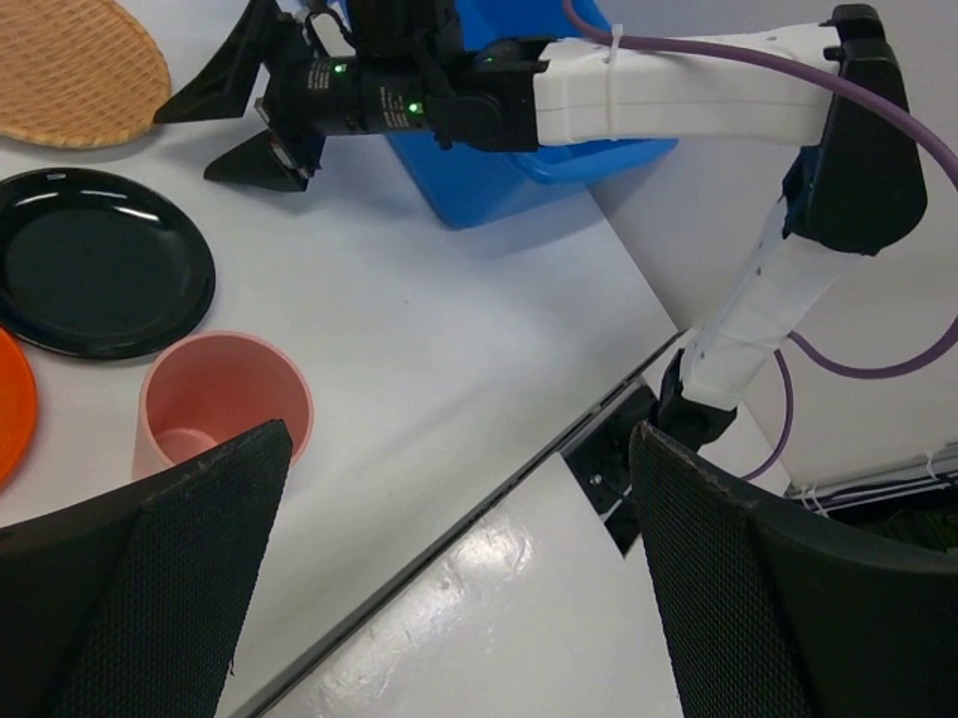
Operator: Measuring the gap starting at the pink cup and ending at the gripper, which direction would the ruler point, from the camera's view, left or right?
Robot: right
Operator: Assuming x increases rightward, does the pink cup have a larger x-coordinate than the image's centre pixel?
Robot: no
